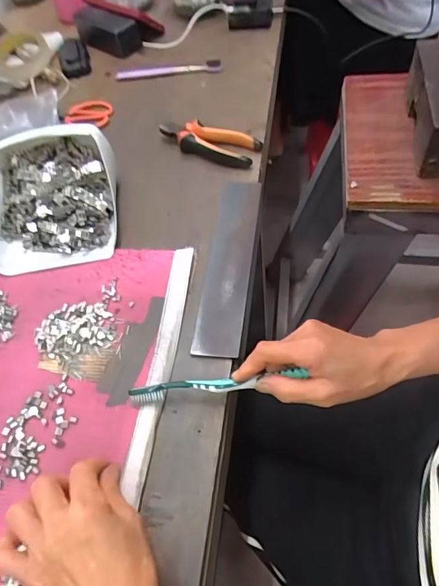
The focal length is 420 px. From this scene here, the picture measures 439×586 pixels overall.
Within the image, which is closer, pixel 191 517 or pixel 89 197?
pixel 191 517

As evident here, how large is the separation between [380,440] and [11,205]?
52.5 centimetres

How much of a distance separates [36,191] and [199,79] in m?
0.361

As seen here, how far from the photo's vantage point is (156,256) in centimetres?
49.2

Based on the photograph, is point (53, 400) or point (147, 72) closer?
point (53, 400)

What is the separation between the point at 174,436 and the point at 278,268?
90.5cm

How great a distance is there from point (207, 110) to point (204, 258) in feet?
1.072

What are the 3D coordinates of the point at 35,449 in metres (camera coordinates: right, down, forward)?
(-0.166, 0.142, 0.383)

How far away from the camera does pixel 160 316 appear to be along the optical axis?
451mm

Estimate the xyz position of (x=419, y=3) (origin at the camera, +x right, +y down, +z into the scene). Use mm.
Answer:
(443, -639, 937)

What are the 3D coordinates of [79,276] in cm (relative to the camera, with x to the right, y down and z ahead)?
(-16.3, -1.9, 49.5)

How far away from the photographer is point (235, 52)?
2.435ft

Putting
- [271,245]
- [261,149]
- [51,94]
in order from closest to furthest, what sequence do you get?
[261,149], [51,94], [271,245]

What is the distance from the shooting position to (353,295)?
708 mm

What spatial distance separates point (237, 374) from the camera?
0.374 metres

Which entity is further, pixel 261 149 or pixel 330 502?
pixel 261 149

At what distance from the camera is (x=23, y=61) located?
784mm

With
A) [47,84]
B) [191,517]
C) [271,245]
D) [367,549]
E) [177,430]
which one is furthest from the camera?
[271,245]

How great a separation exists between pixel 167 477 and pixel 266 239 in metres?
1.250

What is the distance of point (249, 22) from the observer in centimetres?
77.3

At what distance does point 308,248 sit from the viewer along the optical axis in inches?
44.96

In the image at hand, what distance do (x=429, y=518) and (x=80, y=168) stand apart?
0.535 metres

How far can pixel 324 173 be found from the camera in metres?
0.898
